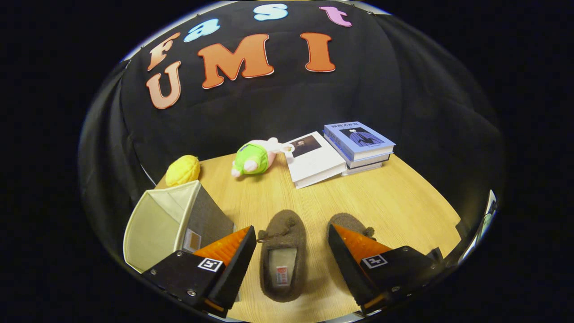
viewer distance to the yellow toy at [183, 170] = 463 mm.
depth reading for the wooden worktop at [404, 202] = 302 mm.
sensor-to-point at [276, 84] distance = 601 mm.
